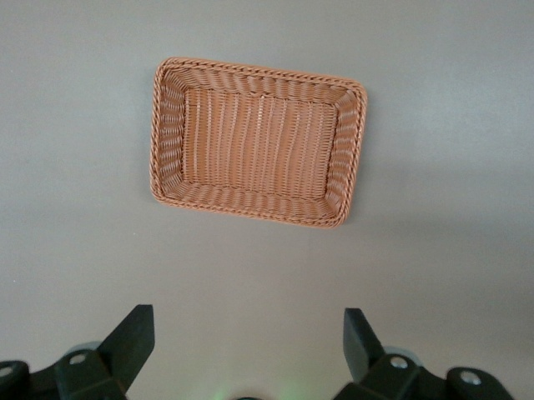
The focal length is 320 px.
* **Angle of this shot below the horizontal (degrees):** 79°
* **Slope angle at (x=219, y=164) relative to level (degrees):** 2°
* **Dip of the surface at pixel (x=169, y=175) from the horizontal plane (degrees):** 65°
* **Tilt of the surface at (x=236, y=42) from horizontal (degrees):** 0°
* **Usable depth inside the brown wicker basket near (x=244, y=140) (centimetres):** 5 centimetres
